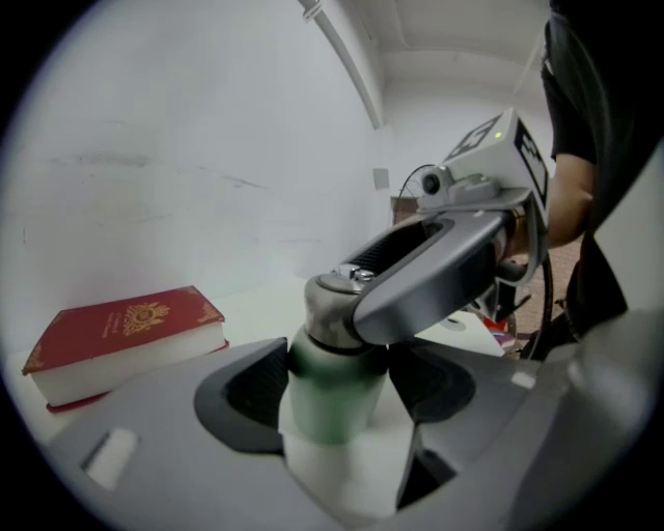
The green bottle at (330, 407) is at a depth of 9.0 cm.
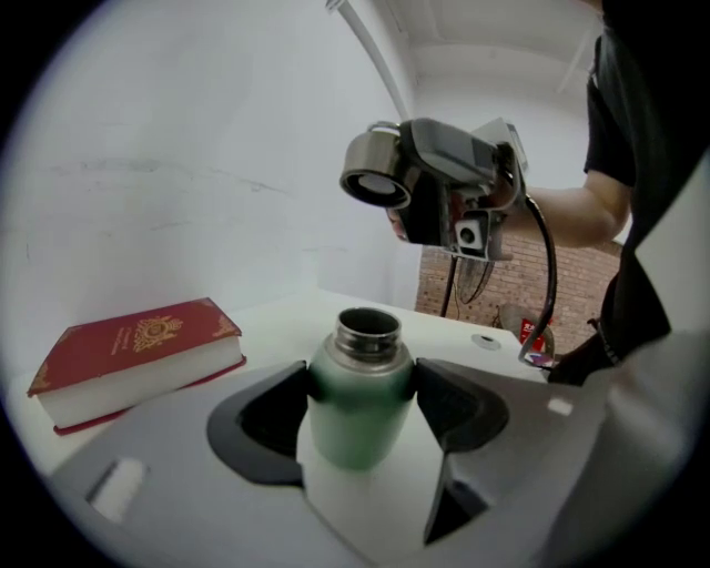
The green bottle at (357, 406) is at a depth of 8.4 cm.
